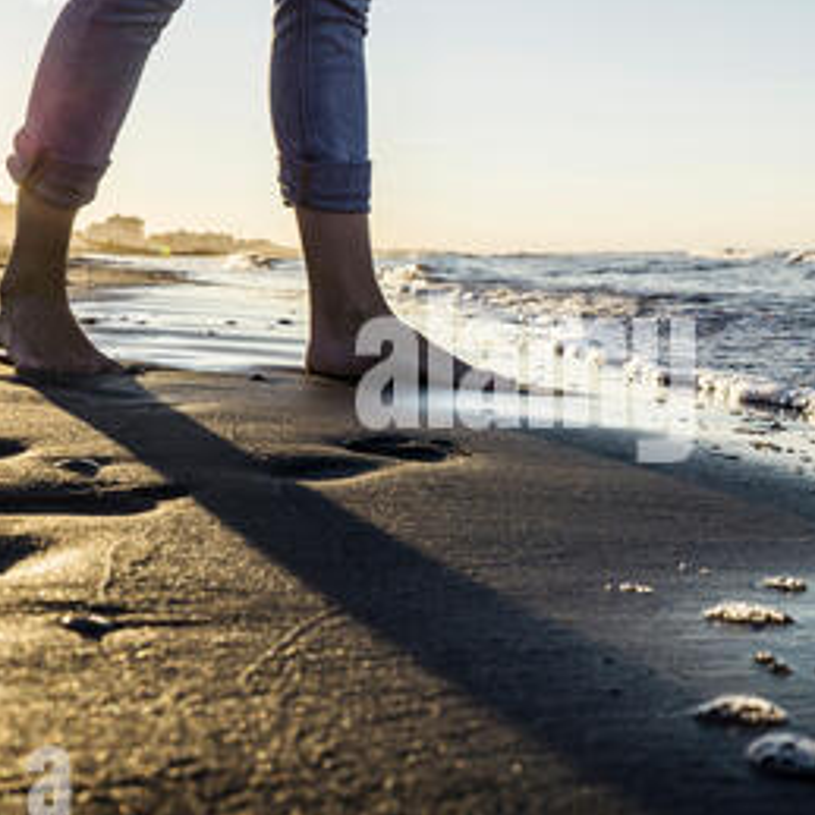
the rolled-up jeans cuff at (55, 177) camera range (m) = 2.20
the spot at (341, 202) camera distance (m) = 2.39
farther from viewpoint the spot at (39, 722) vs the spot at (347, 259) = spot at (347, 259)
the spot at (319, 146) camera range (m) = 2.34
